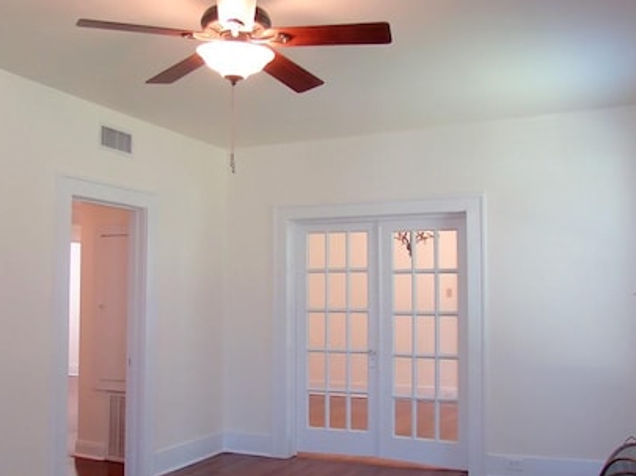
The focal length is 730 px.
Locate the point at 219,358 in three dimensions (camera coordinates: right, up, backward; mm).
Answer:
(-867, -1058, -6307)

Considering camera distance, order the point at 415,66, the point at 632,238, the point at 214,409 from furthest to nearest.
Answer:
the point at 214,409
the point at 632,238
the point at 415,66

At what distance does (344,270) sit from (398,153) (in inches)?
43.2

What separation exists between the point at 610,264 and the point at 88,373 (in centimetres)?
419

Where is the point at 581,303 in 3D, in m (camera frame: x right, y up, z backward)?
(1.88, -0.47, -5.29)

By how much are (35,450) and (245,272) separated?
251cm

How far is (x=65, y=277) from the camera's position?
4.59m

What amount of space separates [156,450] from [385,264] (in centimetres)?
234

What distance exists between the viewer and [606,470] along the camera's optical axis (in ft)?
9.49

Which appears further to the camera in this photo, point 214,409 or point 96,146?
point 214,409

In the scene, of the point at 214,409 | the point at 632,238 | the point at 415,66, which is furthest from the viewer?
the point at 214,409

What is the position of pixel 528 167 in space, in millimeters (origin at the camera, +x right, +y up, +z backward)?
(1563, 525, -5508)

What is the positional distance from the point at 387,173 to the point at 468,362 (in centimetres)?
162

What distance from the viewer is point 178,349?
18.9ft

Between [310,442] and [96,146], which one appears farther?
[310,442]

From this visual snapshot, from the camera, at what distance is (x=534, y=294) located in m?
5.42

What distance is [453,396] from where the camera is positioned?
5800 mm

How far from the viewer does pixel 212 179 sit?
635 centimetres

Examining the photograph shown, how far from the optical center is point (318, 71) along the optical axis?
4.32m

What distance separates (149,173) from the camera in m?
5.51

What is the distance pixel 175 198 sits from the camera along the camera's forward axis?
5795 millimetres

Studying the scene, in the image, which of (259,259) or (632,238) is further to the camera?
(259,259)

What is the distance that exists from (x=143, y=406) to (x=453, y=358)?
242cm
